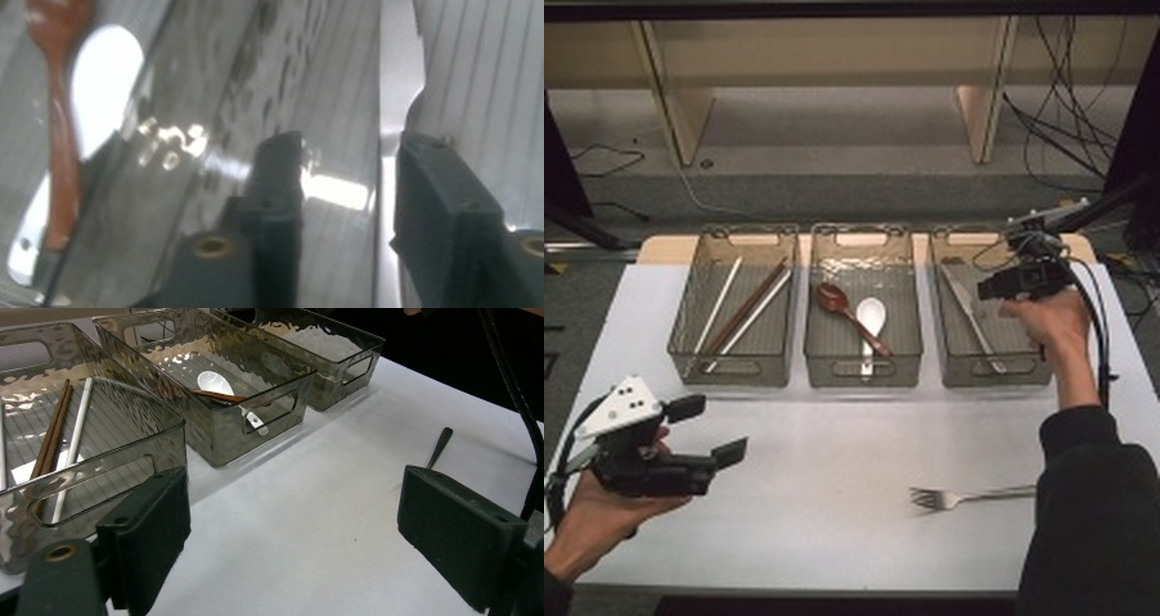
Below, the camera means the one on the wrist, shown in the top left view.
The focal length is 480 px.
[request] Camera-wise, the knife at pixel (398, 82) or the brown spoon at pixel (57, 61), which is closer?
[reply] knife
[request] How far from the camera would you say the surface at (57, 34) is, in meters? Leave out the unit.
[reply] 0.270
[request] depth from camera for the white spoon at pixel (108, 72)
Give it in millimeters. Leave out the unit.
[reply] 249
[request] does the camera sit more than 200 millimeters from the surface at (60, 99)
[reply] Yes
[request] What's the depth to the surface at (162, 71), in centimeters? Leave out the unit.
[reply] 18.1
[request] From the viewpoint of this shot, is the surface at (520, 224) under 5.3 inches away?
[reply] No
